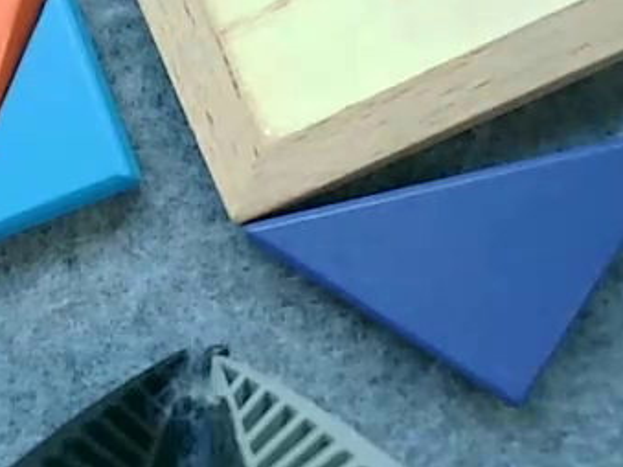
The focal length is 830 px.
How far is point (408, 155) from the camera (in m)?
0.131
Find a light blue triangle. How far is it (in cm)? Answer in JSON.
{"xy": [56, 155], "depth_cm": 13.2}
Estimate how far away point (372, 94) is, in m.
0.127
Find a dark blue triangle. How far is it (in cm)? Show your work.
Location: (476, 265)
Edges: (468, 175), (521, 401)
Size in pixels = √((521 - 468)² + (401 - 175)²) = 232 px
Actual size ≈ 3.3 cm
Distance = focal length × actual size / size in pixels = 830 × 3.3 / 232 = 11.8 cm
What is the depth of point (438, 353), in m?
0.120
